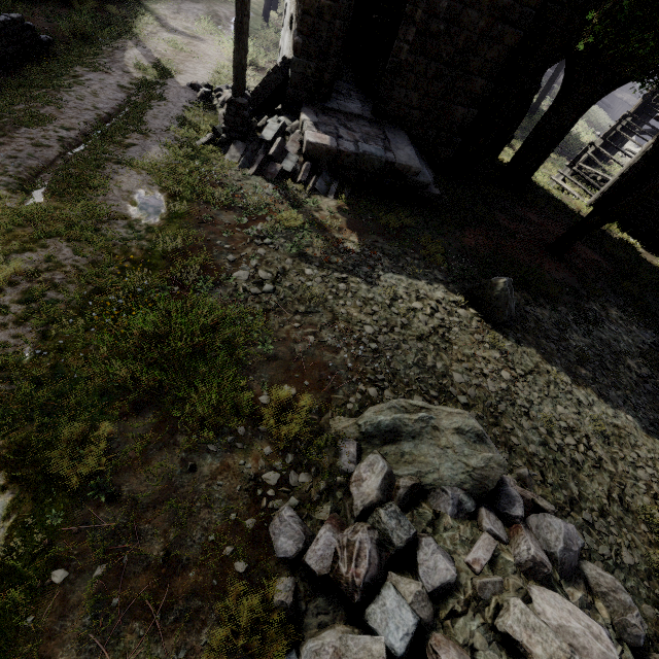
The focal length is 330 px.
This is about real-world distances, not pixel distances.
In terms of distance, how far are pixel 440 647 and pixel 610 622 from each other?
2.59 m

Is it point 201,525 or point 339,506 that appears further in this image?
point 339,506

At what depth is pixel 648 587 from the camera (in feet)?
15.2

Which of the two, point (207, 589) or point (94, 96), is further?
point (94, 96)

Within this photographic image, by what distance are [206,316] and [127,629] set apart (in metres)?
3.43

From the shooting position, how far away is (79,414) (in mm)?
3846

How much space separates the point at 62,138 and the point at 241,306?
5904 mm

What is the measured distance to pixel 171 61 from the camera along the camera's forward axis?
11391mm

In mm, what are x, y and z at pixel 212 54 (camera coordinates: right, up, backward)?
(-4744, 11181, -13375)

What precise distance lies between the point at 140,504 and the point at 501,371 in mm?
6334

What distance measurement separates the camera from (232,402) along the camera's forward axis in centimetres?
450

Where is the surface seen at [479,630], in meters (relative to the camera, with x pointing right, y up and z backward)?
(1.44, -2.90, -3.17)

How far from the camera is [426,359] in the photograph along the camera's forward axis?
6105 millimetres

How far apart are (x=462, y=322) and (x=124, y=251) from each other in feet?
22.0

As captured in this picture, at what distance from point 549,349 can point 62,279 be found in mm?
9497

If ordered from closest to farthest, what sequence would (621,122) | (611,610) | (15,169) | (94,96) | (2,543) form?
1. (2,543)
2. (611,610)
3. (15,169)
4. (94,96)
5. (621,122)

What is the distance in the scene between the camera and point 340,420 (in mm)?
4668

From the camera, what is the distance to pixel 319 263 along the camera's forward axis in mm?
7027

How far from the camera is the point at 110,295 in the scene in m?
4.86

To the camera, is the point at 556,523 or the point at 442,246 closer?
the point at 556,523

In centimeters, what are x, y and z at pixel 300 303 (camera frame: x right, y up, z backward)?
(-54, 49, -609)

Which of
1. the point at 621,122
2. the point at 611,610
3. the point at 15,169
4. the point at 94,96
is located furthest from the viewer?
the point at 621,122

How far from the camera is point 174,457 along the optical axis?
12.7 feet
